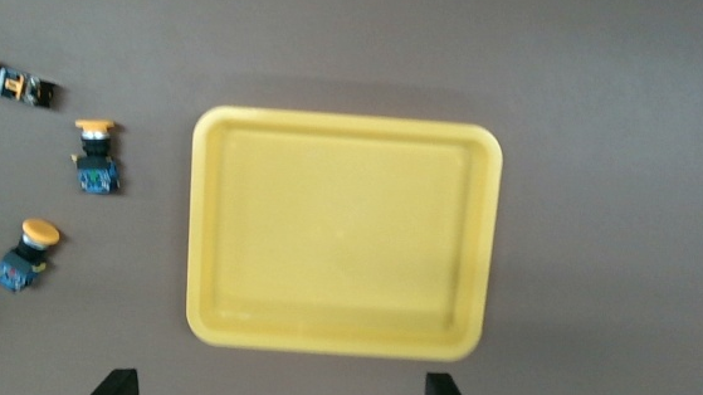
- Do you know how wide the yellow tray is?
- The yellow tray measures 33.3 centimeters across.
